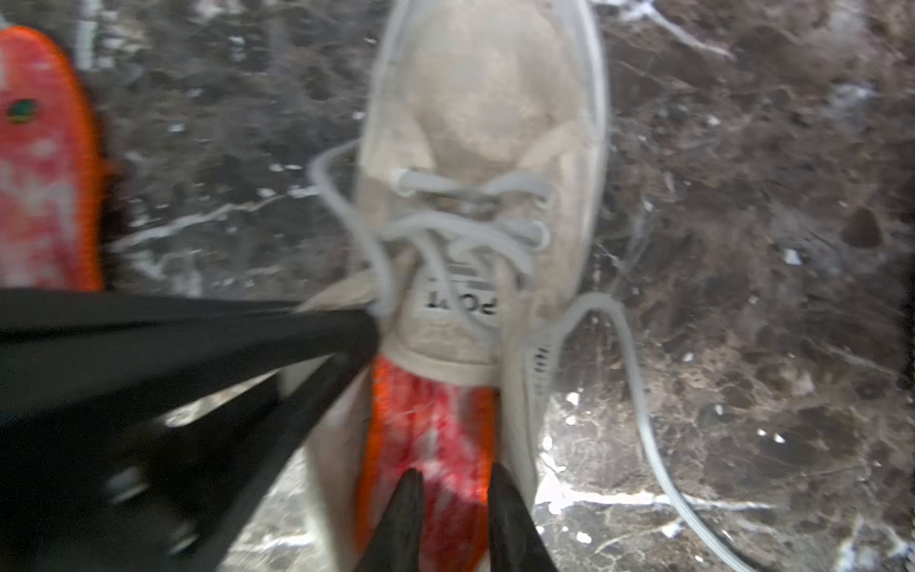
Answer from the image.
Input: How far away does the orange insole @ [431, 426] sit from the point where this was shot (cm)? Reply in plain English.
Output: Around 11.7 cm.
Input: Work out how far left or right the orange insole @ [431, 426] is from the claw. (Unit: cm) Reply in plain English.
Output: 0.9 cm left, more or less.
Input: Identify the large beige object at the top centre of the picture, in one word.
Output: Shoe
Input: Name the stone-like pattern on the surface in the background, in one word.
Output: Marbled
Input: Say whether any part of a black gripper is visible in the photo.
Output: Yes, it is visible.
